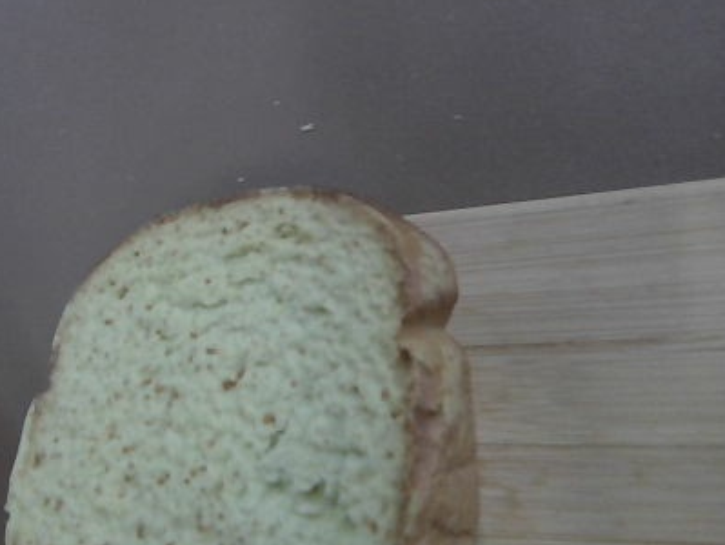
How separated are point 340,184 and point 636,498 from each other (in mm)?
123

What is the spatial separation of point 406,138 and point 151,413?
13.0cm

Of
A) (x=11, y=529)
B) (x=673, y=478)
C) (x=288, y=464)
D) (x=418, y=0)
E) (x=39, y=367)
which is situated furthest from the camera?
(x=39, y=367)

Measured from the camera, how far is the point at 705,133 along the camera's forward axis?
0.755 ft

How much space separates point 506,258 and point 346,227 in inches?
3.27

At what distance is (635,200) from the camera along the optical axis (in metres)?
0.223

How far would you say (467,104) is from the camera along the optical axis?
255 mm

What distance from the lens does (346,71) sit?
27.0cm

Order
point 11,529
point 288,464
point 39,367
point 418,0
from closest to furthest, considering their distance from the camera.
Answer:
point 288,464 → point 11,529 → point 418,0 → point 39,367

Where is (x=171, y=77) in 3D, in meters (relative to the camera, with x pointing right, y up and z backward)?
(-0.068, 0.070, -0.294)

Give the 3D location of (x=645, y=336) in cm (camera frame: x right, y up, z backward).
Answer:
(7.1, -1.6, -21.8)

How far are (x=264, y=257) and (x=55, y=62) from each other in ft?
0.642

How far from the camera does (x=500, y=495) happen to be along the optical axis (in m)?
0.224

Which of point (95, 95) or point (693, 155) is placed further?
point (95, 95)

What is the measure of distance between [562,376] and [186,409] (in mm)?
105

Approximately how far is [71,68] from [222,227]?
0.177 metres

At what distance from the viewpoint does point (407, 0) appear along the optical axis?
265 mm

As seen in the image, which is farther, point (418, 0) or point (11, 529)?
point (418, 0)

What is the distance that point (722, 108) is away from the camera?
0.229 metres

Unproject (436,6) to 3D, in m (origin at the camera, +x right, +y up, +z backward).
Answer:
(0.023, 0.084, -0.262)

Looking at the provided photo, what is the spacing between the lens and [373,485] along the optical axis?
147mm

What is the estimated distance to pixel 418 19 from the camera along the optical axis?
0.263m

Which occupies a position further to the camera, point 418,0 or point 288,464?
point 418,0
